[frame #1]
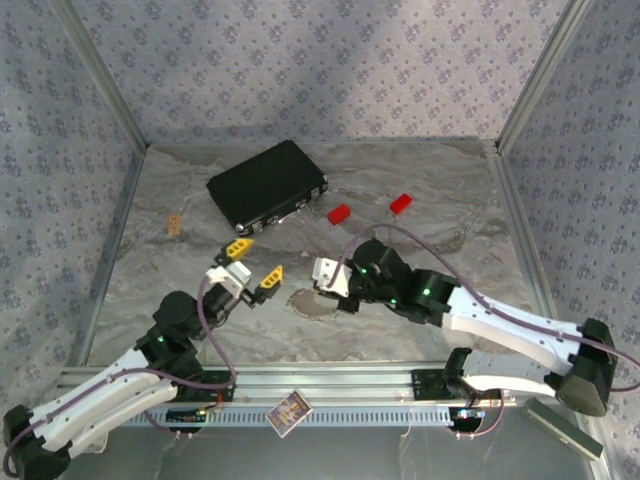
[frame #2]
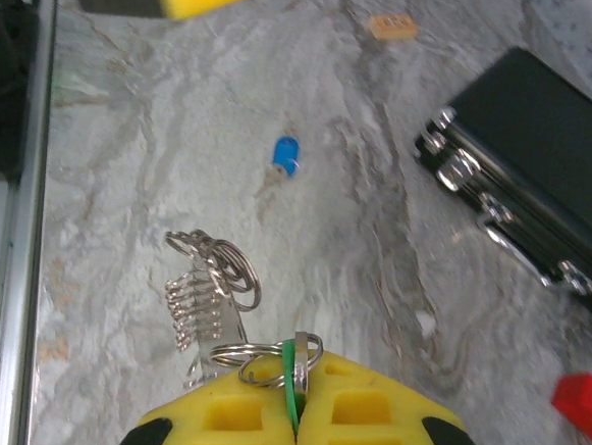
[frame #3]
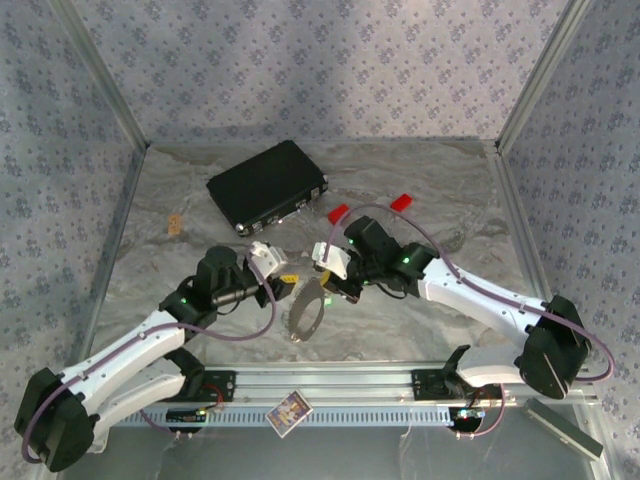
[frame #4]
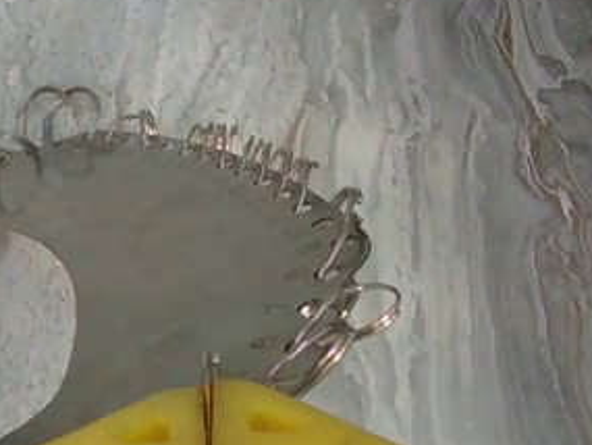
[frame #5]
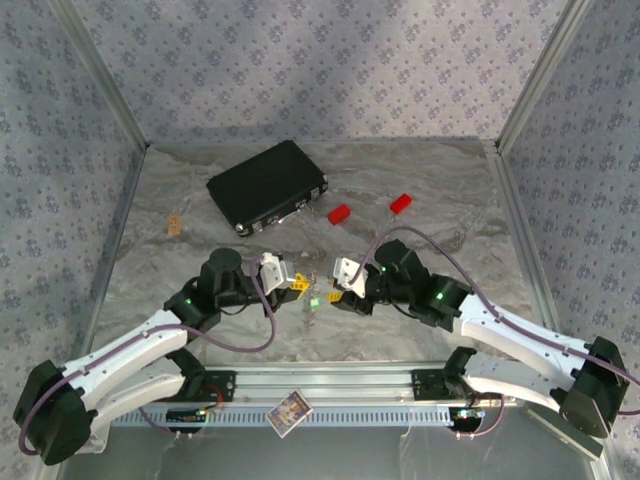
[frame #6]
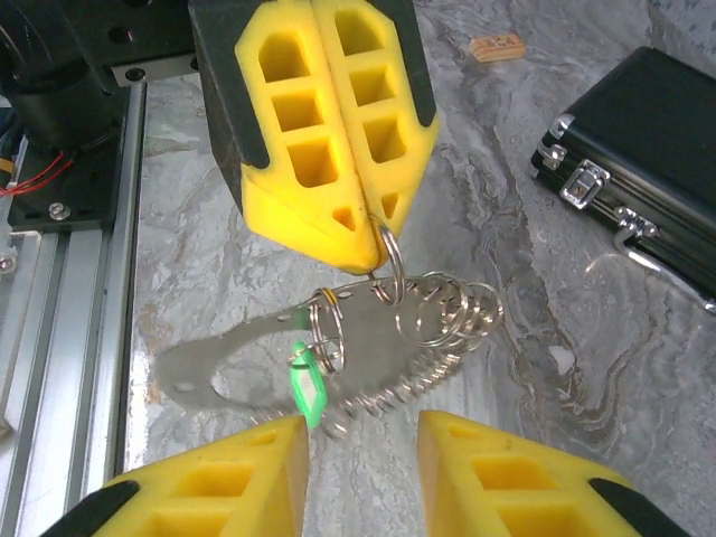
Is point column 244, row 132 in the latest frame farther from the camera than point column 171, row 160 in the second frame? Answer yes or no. No
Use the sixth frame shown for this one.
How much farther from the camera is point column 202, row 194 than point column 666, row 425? 62 mm
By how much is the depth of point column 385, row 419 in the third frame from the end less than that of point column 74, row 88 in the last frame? 59 mm
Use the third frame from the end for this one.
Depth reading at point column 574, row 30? 276 mm
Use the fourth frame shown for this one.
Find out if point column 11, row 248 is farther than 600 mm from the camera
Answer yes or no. No
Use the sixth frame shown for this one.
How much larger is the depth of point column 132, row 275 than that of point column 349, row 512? 71 mm
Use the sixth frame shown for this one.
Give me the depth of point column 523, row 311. 331 mm
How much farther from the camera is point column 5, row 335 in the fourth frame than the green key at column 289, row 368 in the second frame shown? 165 mm
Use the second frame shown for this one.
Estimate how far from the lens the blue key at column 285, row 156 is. 374 mm
